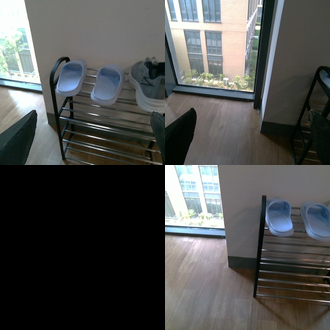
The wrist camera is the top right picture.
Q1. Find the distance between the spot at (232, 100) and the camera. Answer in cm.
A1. 117.9 cm.

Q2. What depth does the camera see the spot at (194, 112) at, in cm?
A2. 9.4 cm.

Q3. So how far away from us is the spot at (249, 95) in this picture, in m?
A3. 1.176 m.

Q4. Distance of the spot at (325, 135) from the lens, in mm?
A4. 82 mm.

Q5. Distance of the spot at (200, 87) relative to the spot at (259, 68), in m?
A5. 0.597 m.

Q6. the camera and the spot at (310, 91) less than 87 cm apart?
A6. Yep.

